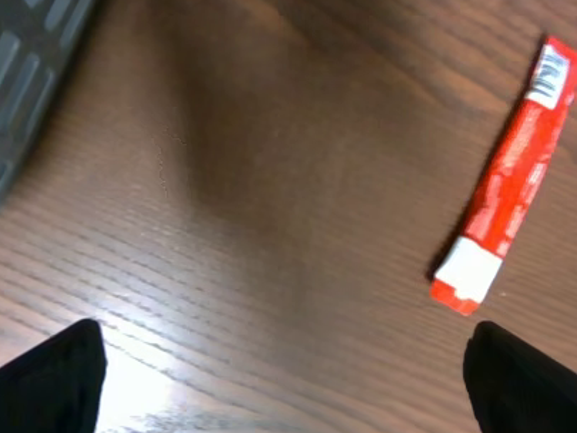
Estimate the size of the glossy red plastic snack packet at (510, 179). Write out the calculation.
Real size: about 15.5 cm
Endpoints: (451, 306), (572, 50)
Apparent size = sqrt((572 - 451)^2 + (306 - 50)^2) = 283 px
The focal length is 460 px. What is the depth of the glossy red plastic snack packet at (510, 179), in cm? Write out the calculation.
Depth = focal length * real size / apparent size = 460 * 15.5 / 283 = 25.2 cm
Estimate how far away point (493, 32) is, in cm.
25.2
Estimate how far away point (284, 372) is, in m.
0.230
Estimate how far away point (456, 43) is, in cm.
24.9
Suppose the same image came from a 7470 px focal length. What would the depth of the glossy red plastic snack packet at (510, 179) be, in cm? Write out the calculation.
Depth = focal length * real size / apparent size = 7470 * 15.5 / 283 = 409.1 cm
